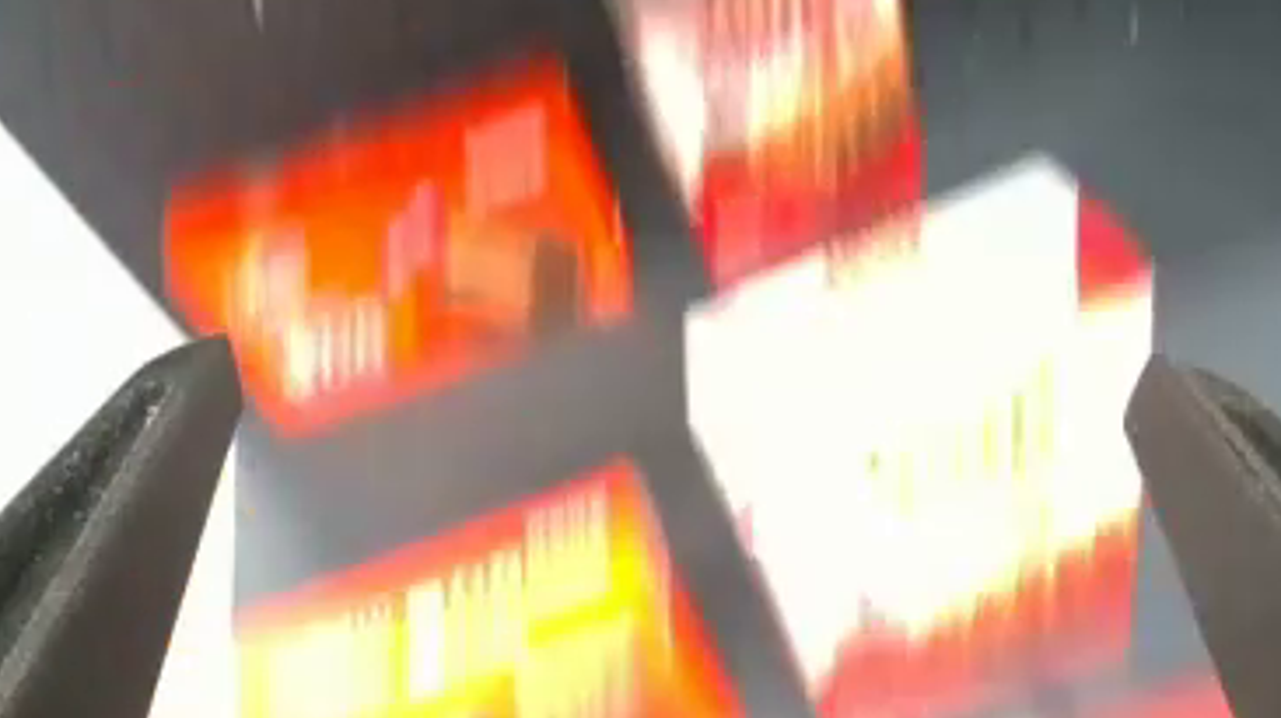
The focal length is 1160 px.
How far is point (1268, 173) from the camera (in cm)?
44.9
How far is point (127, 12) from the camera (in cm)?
41.7
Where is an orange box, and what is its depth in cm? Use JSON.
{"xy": [407, 250], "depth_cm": 46.9}
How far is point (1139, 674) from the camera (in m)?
0.338
